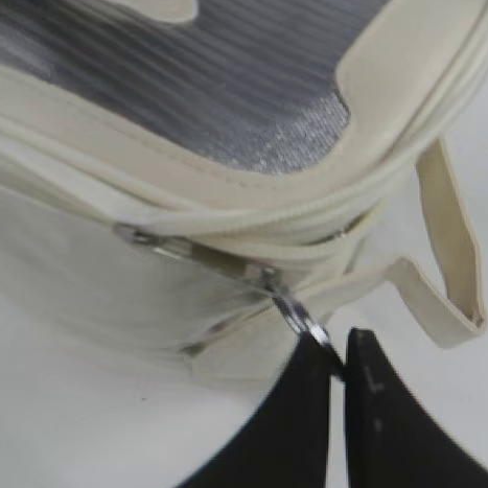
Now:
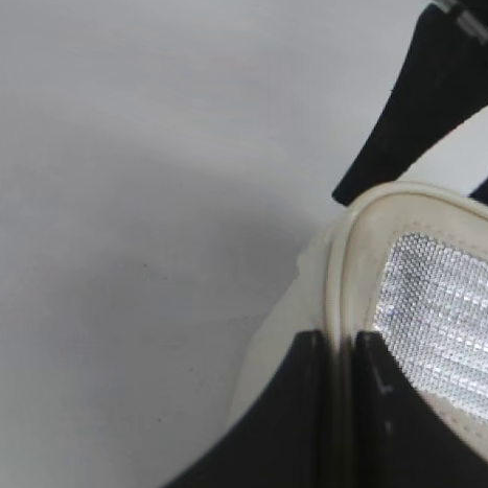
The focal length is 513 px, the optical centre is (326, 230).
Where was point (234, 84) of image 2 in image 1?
out of view
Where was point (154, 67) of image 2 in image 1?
out of view
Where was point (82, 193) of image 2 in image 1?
out of view
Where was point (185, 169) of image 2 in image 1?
out of view
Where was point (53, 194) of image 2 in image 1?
out of view
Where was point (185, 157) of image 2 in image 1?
out of view
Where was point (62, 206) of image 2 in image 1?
out of view
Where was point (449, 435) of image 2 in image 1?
on the gripper
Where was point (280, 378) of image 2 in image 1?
on the gripper
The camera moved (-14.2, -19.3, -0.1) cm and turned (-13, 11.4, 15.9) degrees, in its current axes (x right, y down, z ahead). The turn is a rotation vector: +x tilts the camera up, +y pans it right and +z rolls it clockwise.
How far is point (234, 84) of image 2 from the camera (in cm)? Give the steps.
In image 1: out of view, so can't triangulate
Depth ~ 32.0 cm
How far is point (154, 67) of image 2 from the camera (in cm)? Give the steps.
In image 1: out of view, so can't triangulate
Depth ~ 31.2 cm
